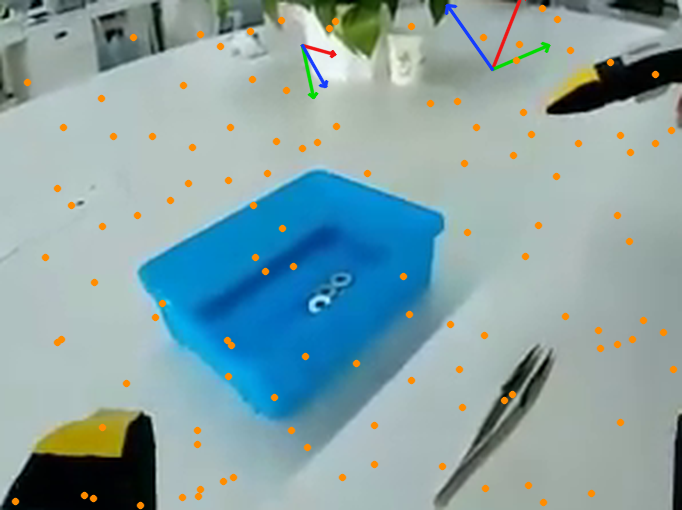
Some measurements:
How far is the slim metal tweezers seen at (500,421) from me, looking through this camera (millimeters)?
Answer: 242 millimeters
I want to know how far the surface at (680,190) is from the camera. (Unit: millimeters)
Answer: 414 millimeters
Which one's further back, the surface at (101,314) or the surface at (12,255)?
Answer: the surface at (12,255)
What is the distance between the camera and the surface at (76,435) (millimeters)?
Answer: 92 millimeters
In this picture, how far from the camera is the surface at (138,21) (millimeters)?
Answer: 3615 millimeters
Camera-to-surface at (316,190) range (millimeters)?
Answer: 376 millimeters
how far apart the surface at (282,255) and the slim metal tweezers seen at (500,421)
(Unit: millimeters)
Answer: 203 millimeters
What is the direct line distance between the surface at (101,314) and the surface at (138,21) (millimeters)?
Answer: 4190 millimeters
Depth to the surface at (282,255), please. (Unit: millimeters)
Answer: 370 millimeters
